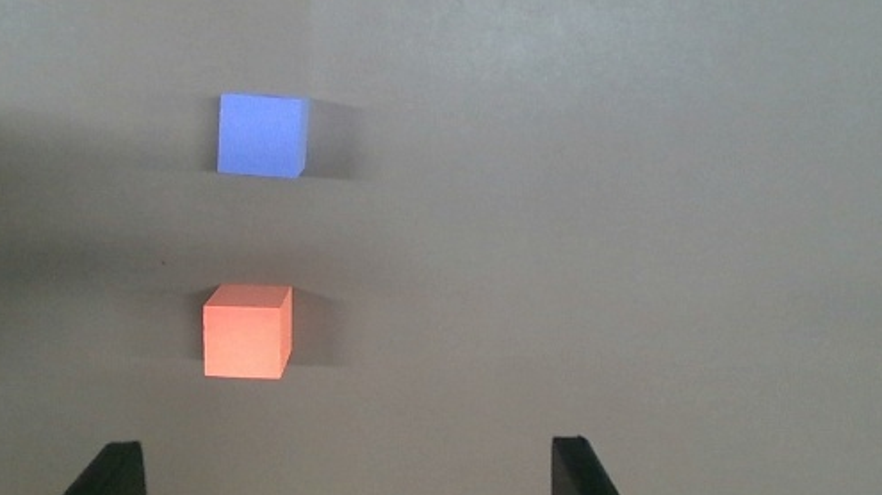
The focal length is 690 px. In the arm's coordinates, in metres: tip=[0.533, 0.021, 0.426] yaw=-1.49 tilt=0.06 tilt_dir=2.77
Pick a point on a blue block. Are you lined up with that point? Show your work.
Blue block: at (261, 127)
Where the gripper would land: (389, 187)
Offset right in the image: about -0.094 m
Offset up in the image: about 0.056 m
Image right, in the arm's axes = (cos(yaw), sin(yaw)) = (cos(-1.49), sin(-1.49)) = (0.081, -0.997)
Image up, in the arm's axes = (-sin(yaw), cos(yaw)) = (0.997, 0.081)
Move = offset right * image right + offset up * image up = -0.094 * (0.081, -0.997) + 0.056 * (0.997, 0.081) = (0.048, 0.098) m
Target = tip + move = (0.533, 0.021) + (0.048, 0.098) = (0.581, 0.119) m
Distance to move = sqrt(0.048^2 + 0.098^2) = 0.109 m
Lined up (within 0.02 m)? 0.109 >= 0.02, so no
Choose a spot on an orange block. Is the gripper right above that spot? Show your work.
Orange block: at (245, 314)
Where the gripper would land: (389, 187)
Offset right in the image: about -0.115 m
Offset up in the image: about -0.092 m
Image right, in the arm's axes = (cos(yaw), sin(yaw)) = (cos(-1.49), sin(-1.49)) = (0.081, -0.997)
Image up, in the arm's axes = (-sin(yaw), cos(yaw)) = (0.997, 0.081)
Move = offset right * image right + offset up * image up = -0.115 * (0.081, -0.997) + (-0.092) * (0.997, 0.081) = (-0.101, 0.107) m
Target = tip + move = (0.533, 0.021) + (-0.101, 0.107) = (0.432, 0.128) m
Distance to move = sqrt((-0.101)^2 + 0.107^2) = 0.147 m
Lined up (within 0.02 m)? 0.147 >= 0.02, so no
